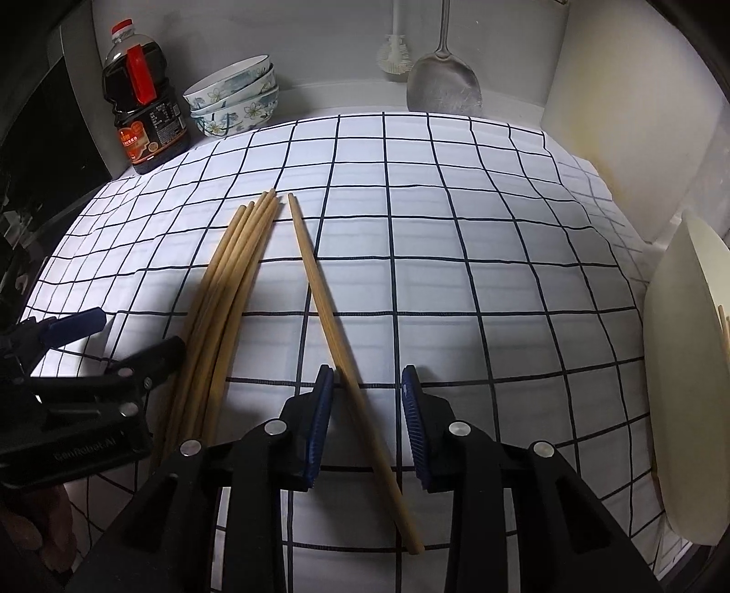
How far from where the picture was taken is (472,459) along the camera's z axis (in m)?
0.06

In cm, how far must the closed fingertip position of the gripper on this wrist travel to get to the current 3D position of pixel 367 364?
1.1

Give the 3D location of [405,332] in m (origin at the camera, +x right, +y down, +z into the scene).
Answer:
(0.020, 0.011, 0.141)

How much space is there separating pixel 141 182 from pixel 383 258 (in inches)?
13.78

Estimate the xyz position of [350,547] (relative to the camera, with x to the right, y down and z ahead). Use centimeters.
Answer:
(-0.7, 10.1, 8.7)

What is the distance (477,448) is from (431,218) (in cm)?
15.7

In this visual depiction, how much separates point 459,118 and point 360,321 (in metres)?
0.26

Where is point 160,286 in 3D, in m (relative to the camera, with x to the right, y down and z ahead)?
(-0.147, -0.017, 0.161)

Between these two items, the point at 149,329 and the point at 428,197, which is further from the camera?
the point at 428,197

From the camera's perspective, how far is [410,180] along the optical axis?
21.0cm

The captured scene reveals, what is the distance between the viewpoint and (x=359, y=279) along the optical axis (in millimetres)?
159

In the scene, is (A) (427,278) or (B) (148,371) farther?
(A) (427,278)

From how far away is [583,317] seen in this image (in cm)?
14.0

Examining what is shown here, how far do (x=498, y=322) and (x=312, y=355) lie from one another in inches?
3.97

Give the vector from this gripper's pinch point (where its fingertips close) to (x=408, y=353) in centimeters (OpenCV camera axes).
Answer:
(2.0, -1.6, 0.6)

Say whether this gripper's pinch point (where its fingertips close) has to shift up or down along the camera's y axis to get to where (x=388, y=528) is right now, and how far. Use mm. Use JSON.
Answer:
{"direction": "down", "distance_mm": 56}

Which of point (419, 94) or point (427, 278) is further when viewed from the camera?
point (419, 94)

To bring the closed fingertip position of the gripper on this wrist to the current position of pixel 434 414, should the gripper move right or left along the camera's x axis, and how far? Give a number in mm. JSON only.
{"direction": "right", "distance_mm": 21}

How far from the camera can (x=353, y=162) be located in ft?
0.74

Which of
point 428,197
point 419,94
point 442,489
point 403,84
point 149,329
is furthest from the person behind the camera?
point 403,84

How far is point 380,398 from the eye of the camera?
12.4 centimetres

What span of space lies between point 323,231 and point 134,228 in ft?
0.69

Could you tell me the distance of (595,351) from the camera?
12.7cm

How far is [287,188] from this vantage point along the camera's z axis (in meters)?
0.21

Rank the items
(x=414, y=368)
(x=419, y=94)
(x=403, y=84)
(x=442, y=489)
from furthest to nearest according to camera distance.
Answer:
(x=403, y=84) → (x=419, y=94) → (x=414, y=368) → (x=442, y=489)

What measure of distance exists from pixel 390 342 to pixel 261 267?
0.09 meters

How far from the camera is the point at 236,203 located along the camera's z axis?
0.670ft
